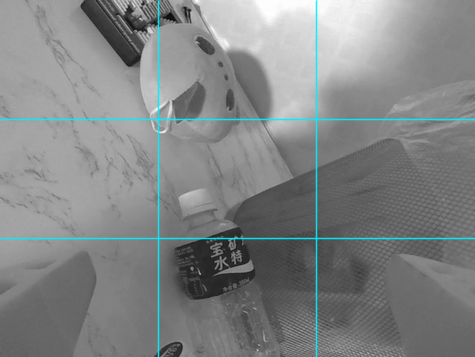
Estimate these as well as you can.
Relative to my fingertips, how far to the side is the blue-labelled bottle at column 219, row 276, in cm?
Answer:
1.6 centimeters left
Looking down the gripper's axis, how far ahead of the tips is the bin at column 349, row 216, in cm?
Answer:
roughly 13.2 centimeters
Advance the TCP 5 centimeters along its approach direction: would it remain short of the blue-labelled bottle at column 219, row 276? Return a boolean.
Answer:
true
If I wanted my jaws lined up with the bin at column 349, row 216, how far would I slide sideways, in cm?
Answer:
9.3 centimeters right
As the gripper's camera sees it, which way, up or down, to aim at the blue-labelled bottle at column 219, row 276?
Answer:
down
